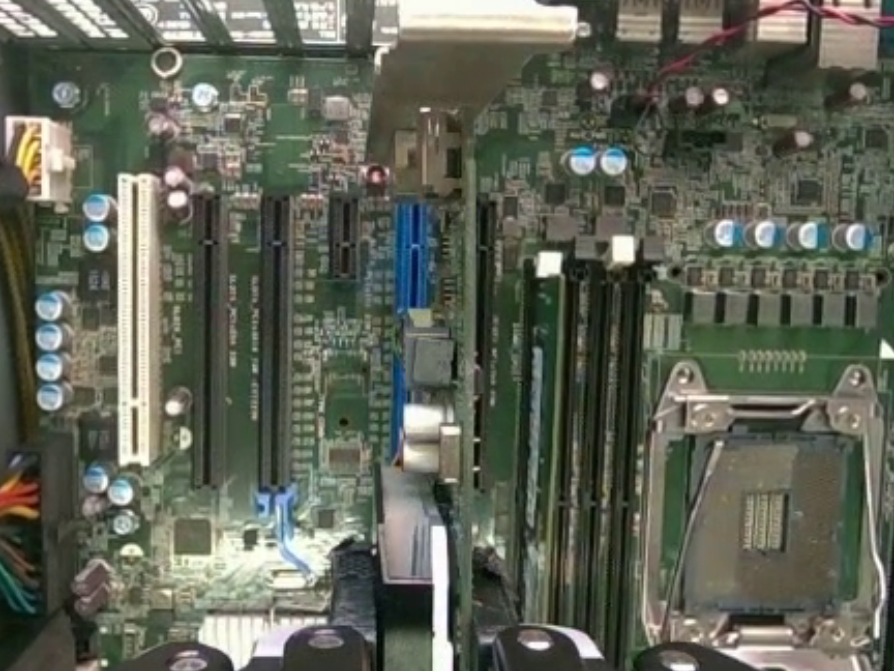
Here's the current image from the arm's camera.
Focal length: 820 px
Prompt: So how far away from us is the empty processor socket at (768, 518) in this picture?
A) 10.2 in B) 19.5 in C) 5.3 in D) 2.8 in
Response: A)

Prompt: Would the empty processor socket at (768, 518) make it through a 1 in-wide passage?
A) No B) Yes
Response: A)

